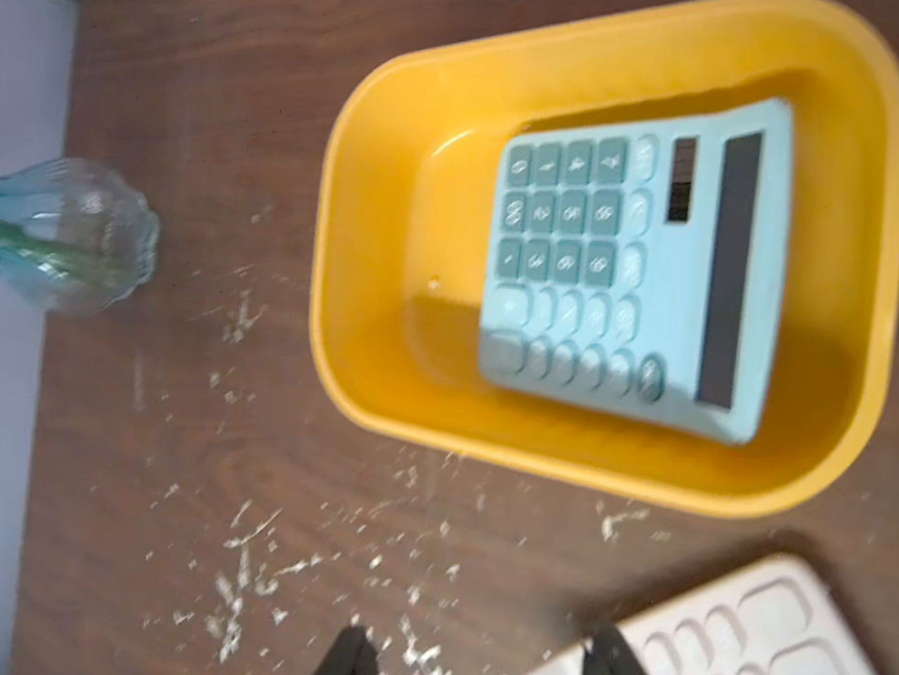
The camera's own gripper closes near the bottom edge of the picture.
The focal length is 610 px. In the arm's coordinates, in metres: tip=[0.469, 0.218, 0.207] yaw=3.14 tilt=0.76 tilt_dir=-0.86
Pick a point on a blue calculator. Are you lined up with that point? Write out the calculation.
Blue calculator: at (641, 216)
Spot straight below the gripper: (678, 515)
Gap right in the picture ≈ -0.020 m
Gap up in the picture ≈ 0.105 m
Picture right, in the arm's axes = (cos(yaw), sin(yaw)) = (cos(3.14), sin(3.14)) = (-1.000, 0.002)
Picture up, in the arm's axes = (-sin(yaw), cos(yaw)) = (-0.002, -1.000)
Move = gap right × picture right + gap up × picture up = -0.020 × (-1.000, 0.002) + 0.105 × (-0.002, -1.000) = (0.020, -0.105) m
New position = tip + move = (0.469, 0.218) + (0.020, -0.105) = (0.489, 0.113) m
Distance to move = √(0.020² + (-0.105)²) = 0.107 m
Lined up (within 0.02 m)? 0.107 ≥ 0.02, so no
